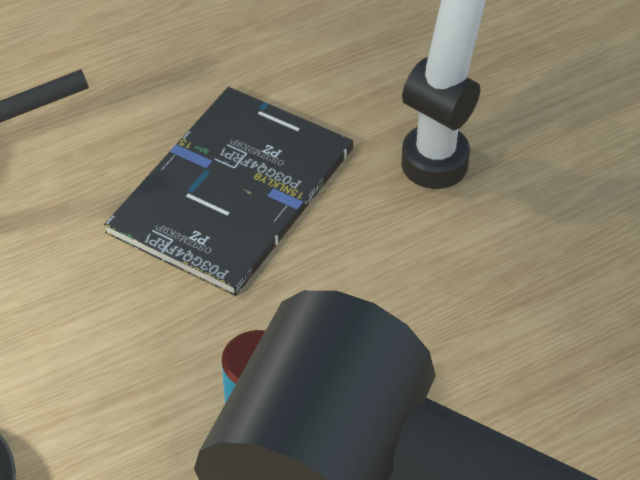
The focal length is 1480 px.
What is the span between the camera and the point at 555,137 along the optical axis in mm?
1702

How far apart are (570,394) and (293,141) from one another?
1.430 ft

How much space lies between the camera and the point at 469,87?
1.555m

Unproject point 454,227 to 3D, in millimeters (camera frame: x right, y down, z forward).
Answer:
(147, -14, 1615)

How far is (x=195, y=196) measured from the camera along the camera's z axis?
162.4cm

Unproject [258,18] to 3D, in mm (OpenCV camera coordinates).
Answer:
(-76, -275, 1830)

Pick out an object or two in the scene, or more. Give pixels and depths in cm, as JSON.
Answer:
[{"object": "book", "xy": [229, 190], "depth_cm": 162.9}]

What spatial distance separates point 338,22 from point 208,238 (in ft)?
1.270

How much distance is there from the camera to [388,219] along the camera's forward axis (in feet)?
5.322

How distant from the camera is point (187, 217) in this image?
1.604 metres

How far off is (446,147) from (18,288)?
19.13 inches

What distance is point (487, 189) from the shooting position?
1651 mm

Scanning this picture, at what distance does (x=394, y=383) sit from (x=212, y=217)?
873 mm

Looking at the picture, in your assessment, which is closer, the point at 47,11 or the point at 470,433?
the point at 470,433

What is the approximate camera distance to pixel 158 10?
72.41 inches

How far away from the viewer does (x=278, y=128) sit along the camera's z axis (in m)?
1.690

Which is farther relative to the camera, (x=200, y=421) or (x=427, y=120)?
(x=427, y=120)

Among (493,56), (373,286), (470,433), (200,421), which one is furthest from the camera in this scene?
(493,56)
